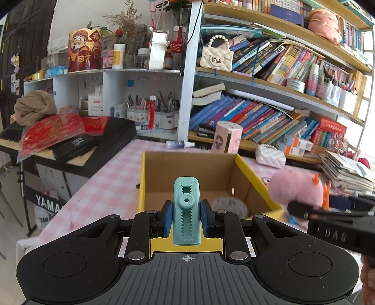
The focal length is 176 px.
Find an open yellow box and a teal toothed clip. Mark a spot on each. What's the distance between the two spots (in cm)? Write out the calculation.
Open yellow box: at (142, 187), depth ≈ 28.6 cm
Teal toothed clip: at (186, 211), depth ≈ 12.4 cm
Offset across the image ≈ 7.5 cm
Depth offset = 28.6 - 12.4 = 16.2 cm
Distance = sqrt(offset across the image^2 + depth offset^2) = sqrt(7.5^2 + 16.2^2) = 17.9 cm
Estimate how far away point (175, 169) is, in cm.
41.6
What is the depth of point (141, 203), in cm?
23.9
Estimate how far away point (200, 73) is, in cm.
70.3
